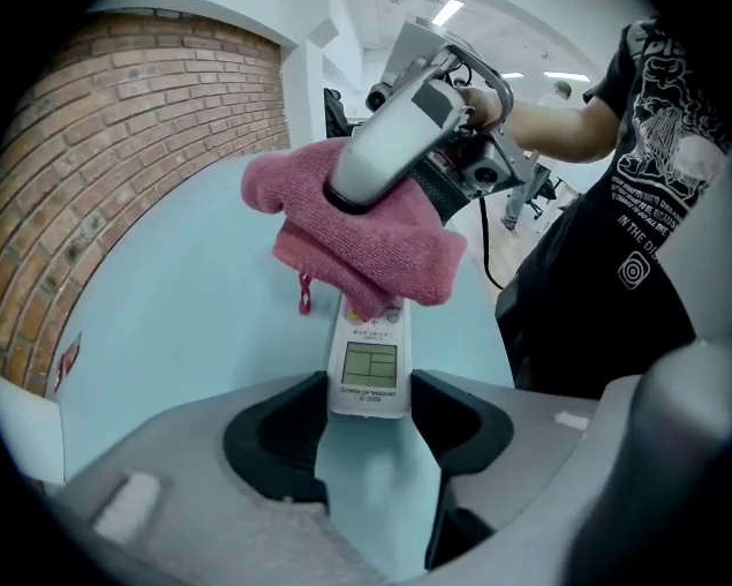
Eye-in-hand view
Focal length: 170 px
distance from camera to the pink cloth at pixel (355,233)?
8.3 centimeters
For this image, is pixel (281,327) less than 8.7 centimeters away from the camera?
no
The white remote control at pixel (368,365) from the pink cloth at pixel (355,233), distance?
6.2 centimeters
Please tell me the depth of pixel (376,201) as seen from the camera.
8.5 centimeters
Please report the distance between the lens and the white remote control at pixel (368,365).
7.3 centimeters
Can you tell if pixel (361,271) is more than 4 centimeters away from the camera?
yes
